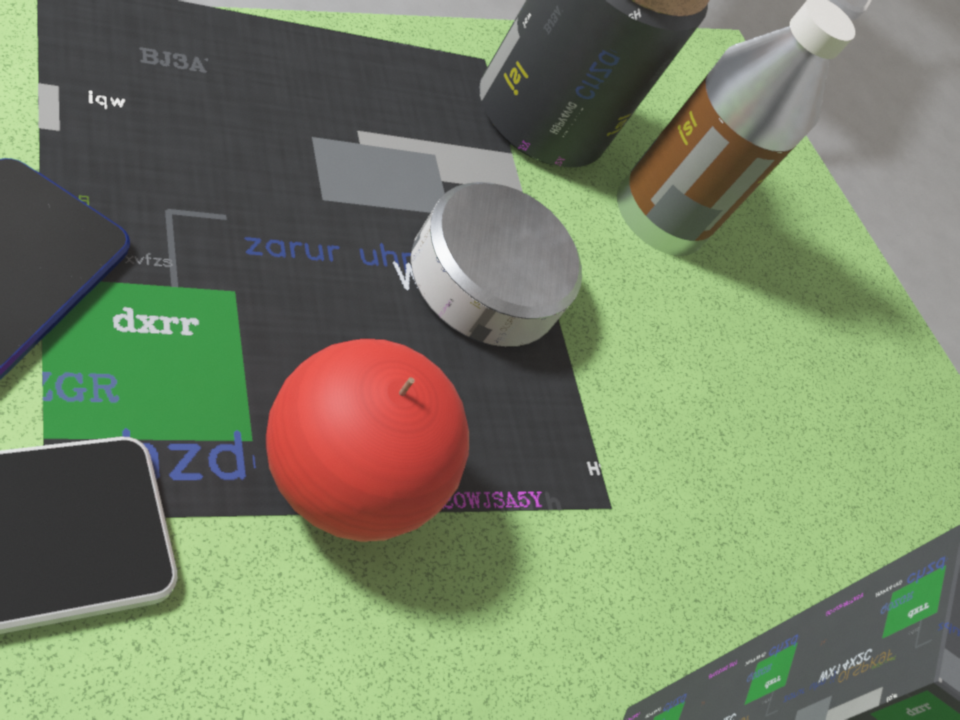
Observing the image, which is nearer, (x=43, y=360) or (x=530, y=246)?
(x=43, y=360)

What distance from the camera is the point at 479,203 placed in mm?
561

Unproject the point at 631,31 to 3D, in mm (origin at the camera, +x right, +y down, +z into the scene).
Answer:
(78, -169, 569)

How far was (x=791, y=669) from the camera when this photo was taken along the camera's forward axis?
14.59 inches

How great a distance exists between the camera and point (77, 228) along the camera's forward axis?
485 mm

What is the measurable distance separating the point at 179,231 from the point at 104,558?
0.17 m

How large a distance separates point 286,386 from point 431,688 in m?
0.14

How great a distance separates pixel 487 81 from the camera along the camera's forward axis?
646 mm

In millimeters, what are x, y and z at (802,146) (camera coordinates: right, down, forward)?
(229, -152, 785)

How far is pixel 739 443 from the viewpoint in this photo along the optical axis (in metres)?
0.60

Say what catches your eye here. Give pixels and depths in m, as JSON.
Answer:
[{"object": "can", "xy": [496, 264], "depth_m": 0.543}]

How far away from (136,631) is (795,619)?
0.24 metres

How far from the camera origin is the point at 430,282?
1.789ft

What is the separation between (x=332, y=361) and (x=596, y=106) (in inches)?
10.15

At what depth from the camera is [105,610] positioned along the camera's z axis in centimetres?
40.7

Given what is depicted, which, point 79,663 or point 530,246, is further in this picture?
point 530,246

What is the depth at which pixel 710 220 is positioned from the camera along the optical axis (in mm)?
636

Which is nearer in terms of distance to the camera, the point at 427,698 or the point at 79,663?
the point at 79,663
